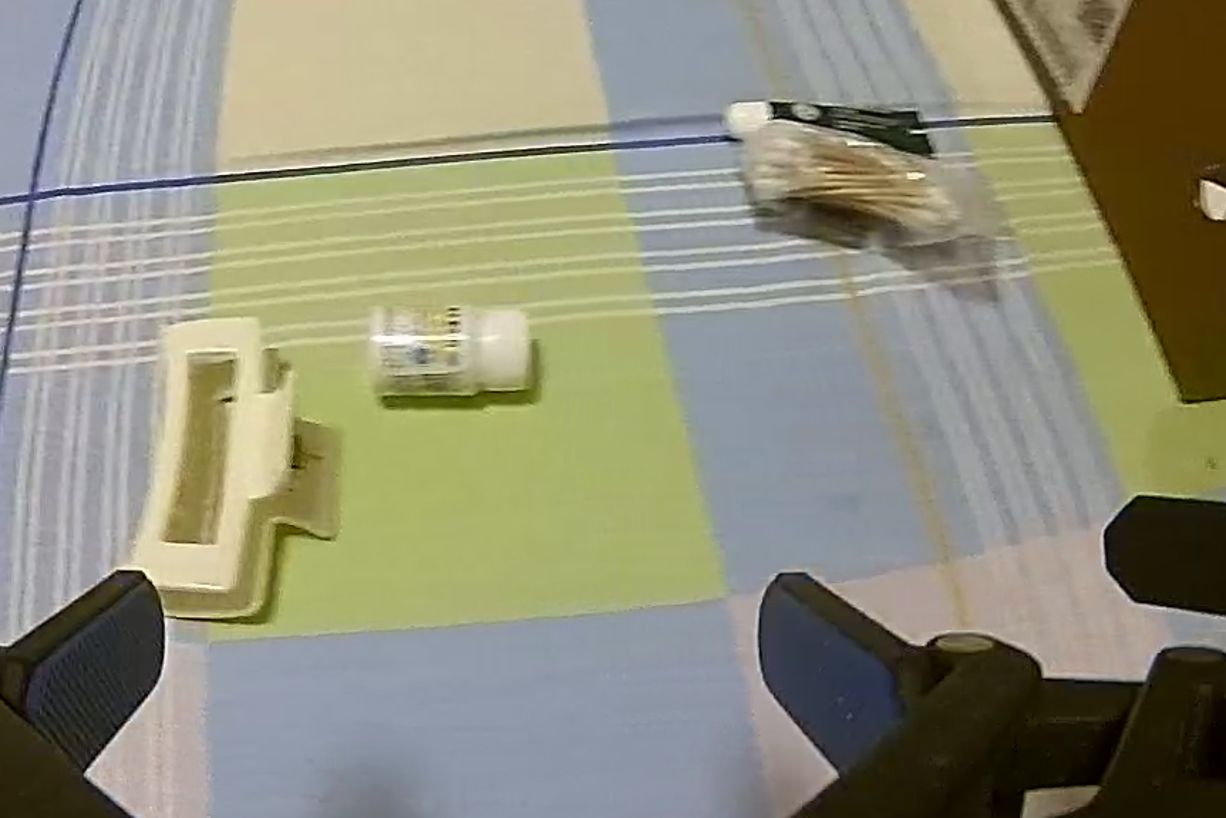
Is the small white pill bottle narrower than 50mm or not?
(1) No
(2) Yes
2

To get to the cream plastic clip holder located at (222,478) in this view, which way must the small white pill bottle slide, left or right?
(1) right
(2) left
2

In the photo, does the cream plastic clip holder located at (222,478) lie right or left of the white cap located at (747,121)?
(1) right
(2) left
2

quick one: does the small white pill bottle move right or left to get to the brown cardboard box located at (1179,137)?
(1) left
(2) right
2

